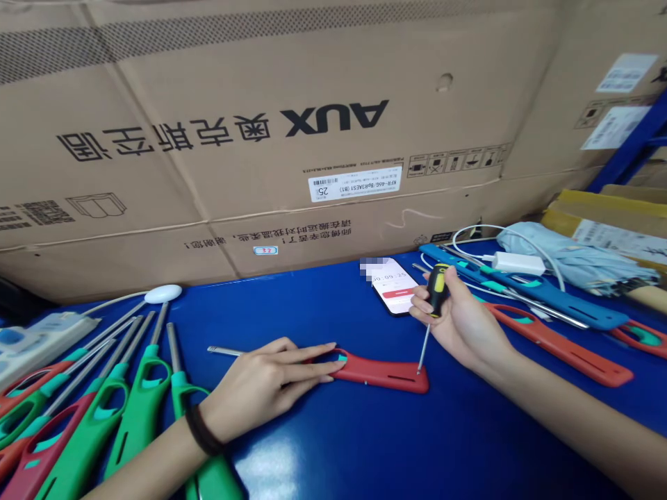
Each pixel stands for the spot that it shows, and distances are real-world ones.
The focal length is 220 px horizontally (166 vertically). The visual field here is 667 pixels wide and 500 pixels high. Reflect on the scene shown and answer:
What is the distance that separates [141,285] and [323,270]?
1.150 feet

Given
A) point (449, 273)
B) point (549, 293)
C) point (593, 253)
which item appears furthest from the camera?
point (593, 253)

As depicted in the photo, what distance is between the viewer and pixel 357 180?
13.50 inches

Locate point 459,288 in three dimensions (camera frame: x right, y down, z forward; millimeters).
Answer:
(132, 54, 249)

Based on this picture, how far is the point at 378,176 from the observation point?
0.347 m

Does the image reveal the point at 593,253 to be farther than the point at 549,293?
Yes

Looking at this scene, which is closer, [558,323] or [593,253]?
[558,323]

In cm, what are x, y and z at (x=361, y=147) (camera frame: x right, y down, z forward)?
(3.7, -18.5, 31.0)

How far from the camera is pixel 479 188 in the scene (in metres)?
0.422

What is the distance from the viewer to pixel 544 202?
515 millimetres

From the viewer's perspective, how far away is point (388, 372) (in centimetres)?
25.0

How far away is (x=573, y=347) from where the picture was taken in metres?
0.275

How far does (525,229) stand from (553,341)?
297 mm

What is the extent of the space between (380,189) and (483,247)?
1.239 ft

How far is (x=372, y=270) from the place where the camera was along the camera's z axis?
42.8 cm

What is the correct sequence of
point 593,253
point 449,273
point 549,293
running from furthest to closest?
point 593,253 → point 549,293 → point 449,273

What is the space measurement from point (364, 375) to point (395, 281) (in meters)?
0.200

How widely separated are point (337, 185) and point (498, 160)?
271 mm

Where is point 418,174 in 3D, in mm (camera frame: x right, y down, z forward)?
(131, -156, 361)

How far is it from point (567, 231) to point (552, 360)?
31.8cm

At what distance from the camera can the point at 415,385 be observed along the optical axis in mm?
239

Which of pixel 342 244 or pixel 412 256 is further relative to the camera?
pixel 412 256

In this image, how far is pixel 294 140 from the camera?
11.03 inches
